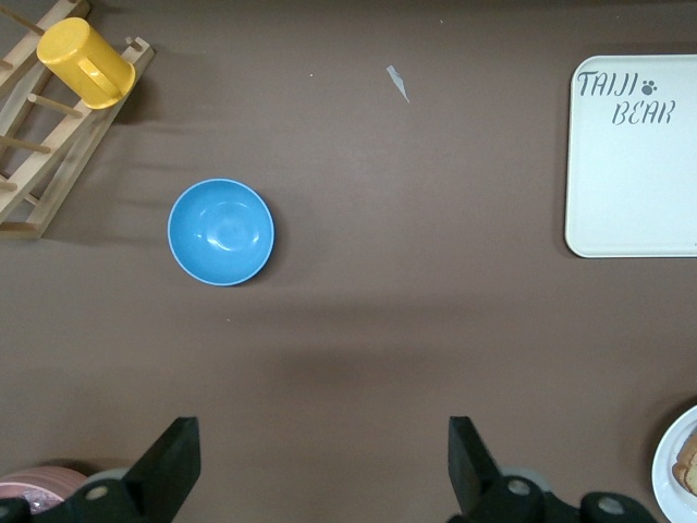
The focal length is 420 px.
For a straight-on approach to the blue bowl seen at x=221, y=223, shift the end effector 17 centimetres left and 8 centimetres up.
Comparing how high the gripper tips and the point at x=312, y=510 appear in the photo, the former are higher.
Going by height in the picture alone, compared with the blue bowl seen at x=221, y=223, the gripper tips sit lower.
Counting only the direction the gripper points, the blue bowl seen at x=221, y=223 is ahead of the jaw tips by 41 centimetres.
